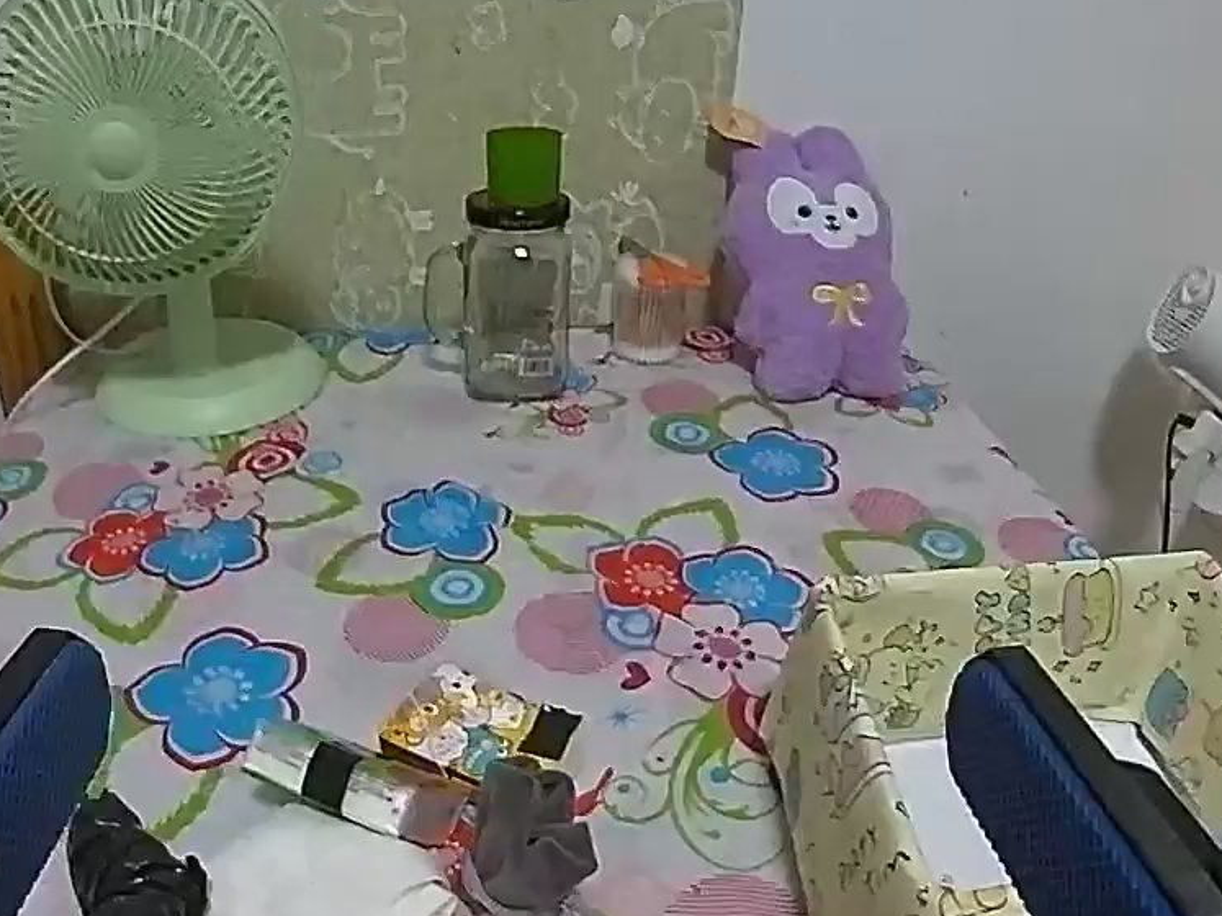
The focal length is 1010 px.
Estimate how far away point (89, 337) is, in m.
0.821
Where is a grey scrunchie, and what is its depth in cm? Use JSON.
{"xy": [535, 843], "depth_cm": 30.7}
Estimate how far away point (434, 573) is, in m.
0.533
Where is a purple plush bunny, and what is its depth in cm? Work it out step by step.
Pixel: (810, 260)
Endpoints: (719, 263), (893, 260)
Size in pixels = √((893 − 719)² + (263 − 260)²) = 174 px
Actual size ≈ 13.5 cm
Depth = focal length × actual size / size in pixels = 1010 × 13.5 / 174 = 78.4 cm
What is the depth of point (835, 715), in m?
0.308
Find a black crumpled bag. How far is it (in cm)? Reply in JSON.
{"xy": [139, 908], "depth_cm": 26.9}
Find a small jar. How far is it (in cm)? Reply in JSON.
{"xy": [650, 309], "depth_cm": 76.7}
